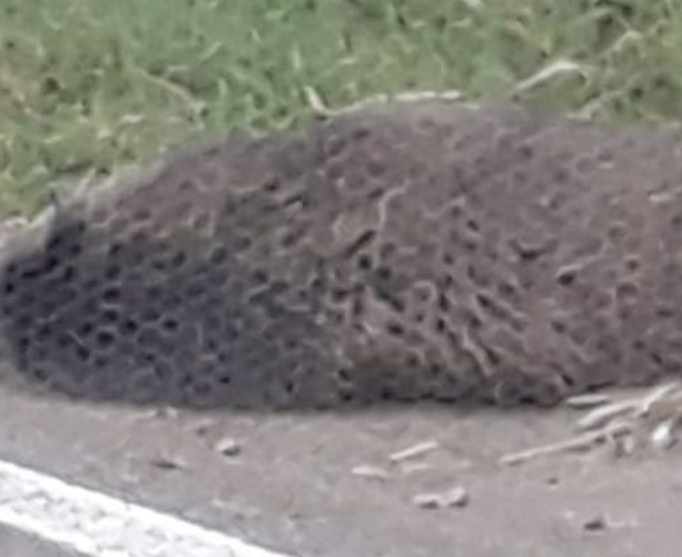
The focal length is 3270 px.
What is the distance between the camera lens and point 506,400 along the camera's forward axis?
6.20m

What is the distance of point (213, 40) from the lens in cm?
780

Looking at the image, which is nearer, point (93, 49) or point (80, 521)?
point (80, 521)

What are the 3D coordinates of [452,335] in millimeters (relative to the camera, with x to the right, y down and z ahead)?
(212, 108, 6236)

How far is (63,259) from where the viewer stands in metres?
6.44

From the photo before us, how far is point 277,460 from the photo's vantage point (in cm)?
601

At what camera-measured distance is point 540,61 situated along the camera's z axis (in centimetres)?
748

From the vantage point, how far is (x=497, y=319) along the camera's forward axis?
20.5 ft

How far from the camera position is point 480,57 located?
297 inches

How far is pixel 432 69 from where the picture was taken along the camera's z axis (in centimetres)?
752

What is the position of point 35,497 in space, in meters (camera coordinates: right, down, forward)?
(-0.54, 0.39, 5.78)

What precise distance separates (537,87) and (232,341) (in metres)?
1.31

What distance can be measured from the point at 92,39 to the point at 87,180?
762mm

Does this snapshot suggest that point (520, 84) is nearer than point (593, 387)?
No

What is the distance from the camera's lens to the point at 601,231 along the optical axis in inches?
250

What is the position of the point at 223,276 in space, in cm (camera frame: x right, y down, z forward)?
(-23, 0, 639)

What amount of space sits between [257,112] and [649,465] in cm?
190

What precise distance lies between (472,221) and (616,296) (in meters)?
0.32

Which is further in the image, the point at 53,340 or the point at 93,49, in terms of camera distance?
the point at 93,49

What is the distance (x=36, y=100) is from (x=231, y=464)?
201cm

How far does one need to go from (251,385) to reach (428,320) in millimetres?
367
